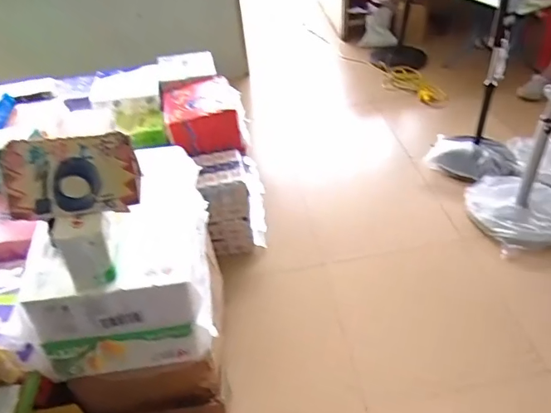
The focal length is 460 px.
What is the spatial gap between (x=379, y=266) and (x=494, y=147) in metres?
0.927

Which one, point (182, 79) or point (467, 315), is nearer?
point (467, 315)

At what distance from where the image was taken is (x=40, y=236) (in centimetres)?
113.0

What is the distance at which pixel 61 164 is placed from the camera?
0.924 m

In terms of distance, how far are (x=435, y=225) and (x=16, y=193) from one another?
171.1cm

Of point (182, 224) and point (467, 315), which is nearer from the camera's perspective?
point (182, 224)

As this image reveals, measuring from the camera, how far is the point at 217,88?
2.036 meters

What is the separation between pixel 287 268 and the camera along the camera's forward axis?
6.511ft

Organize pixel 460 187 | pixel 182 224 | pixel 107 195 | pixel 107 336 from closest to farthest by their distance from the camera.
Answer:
pixel 107 195, pixel 107 336, pixel 182 224, pixel 460 187

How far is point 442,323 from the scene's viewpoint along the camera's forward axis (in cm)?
189.0

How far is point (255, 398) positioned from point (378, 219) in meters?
0.969

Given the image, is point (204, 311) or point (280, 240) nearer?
point (204, 311)

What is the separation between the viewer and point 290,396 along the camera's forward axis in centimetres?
163.0

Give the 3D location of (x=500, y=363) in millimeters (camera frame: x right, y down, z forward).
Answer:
(870, 607, 1760)

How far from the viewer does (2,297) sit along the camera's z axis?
1193 millimetres

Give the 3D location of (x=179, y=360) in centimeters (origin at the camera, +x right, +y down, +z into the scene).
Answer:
(-23.6, 37.9, 113.7)

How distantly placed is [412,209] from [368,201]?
8.09 inches

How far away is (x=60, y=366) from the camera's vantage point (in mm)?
1097

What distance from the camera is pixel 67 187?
3.045 feet

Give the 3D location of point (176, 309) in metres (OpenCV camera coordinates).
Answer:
(-0.226, 0.235, 1.052)

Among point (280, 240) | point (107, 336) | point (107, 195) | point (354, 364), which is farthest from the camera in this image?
point (280, 240)

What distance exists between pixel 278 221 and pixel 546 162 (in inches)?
56.25

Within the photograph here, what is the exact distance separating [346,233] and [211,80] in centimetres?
93.8
